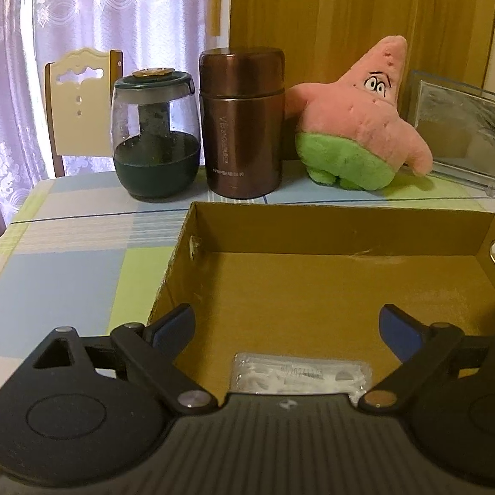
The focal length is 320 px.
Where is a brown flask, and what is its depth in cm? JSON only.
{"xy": [241, 82], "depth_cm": 34.0}
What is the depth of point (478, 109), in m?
0.449
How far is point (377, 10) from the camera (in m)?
0.394
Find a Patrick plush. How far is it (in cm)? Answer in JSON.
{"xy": [354, 140], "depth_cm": 38.8}
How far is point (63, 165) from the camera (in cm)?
104.1
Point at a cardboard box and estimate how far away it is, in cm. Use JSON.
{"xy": [290, 280], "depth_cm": 30.3}
